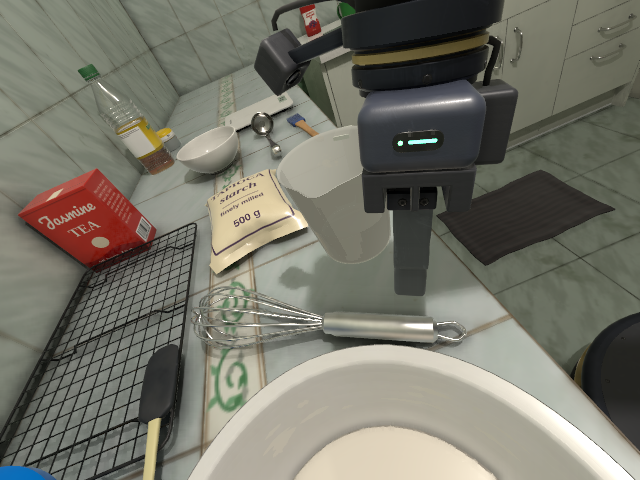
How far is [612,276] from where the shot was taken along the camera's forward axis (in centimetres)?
108.7

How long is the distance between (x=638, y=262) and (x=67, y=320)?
1.738m

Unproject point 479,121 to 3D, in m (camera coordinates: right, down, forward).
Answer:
(0.058, -0.043, 0.105)

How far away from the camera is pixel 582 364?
31.16 inches

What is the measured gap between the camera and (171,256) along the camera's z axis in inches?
18.54

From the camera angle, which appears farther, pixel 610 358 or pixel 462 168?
pixel 610 358

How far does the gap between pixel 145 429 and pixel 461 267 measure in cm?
37.1

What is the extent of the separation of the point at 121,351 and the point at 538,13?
1908 mm

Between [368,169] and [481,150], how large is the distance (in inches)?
2.60

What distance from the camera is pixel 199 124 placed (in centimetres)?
106.6

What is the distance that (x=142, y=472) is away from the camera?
0.876 feet

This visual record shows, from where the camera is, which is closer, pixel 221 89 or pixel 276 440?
pixel 276 440

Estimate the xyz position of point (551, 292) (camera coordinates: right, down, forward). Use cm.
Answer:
(90.0, 20.4, 111.6)

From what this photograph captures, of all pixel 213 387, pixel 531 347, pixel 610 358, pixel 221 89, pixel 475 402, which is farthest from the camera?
pixel 221 89

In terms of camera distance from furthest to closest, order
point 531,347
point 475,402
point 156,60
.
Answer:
1. point 156,60
2. point 531,347
3. point 475,402

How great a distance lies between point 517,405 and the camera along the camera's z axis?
0.144m

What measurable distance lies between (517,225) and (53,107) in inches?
67.56

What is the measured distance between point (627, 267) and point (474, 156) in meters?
1.486

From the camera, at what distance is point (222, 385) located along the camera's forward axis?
30.2 cm

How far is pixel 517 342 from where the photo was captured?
0.243m

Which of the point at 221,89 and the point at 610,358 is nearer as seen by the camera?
the point at 610,358

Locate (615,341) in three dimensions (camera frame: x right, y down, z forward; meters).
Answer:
(0.760, 0.261, 0.738)

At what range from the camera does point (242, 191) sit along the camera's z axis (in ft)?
1.554
